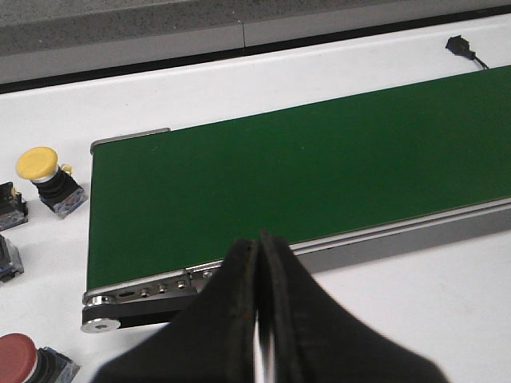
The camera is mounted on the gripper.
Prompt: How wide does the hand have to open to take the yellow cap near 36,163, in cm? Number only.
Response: 3.6

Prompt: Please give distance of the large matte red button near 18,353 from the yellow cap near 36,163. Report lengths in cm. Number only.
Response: 17.1

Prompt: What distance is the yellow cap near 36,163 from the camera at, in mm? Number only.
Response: 369

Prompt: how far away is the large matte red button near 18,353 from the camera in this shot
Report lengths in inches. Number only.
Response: 10.6

